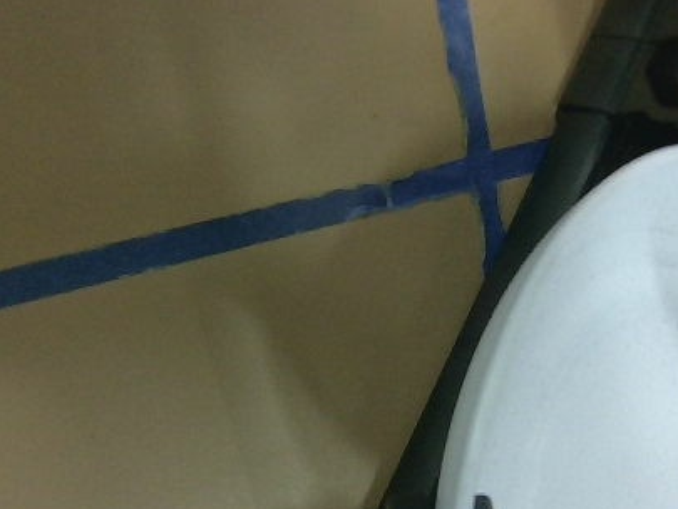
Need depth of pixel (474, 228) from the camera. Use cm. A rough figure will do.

24 centimeters

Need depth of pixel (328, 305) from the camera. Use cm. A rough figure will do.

23 centimeters

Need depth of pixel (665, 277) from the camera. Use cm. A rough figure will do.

20 centimeters

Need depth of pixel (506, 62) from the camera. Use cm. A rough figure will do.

24 centimeters

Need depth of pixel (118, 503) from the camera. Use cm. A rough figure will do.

22 centimeters

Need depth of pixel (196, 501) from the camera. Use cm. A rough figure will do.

23 centimeters

